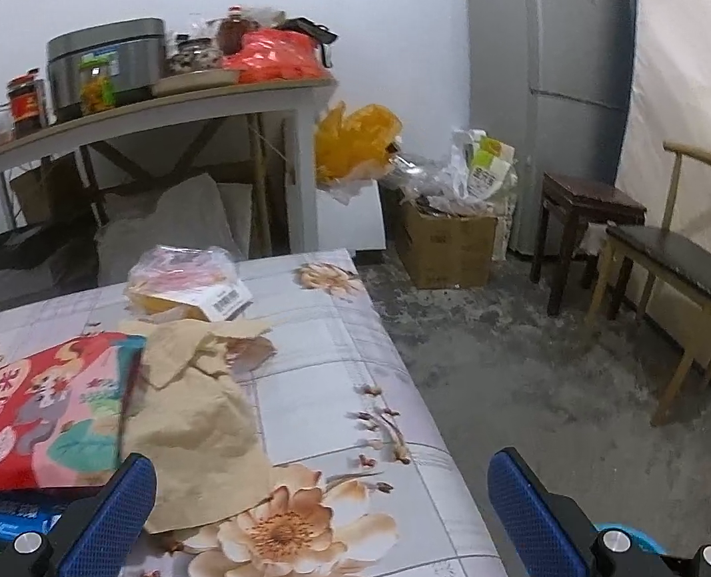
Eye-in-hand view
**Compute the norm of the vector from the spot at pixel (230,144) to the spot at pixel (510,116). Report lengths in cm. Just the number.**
117.8

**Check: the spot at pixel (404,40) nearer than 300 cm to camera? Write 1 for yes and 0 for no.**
1

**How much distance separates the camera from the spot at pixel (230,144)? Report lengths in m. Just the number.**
1.541

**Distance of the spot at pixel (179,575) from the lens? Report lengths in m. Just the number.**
0.173

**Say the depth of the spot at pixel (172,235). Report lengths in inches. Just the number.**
46.8

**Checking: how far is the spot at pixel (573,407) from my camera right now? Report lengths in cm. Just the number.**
92.4

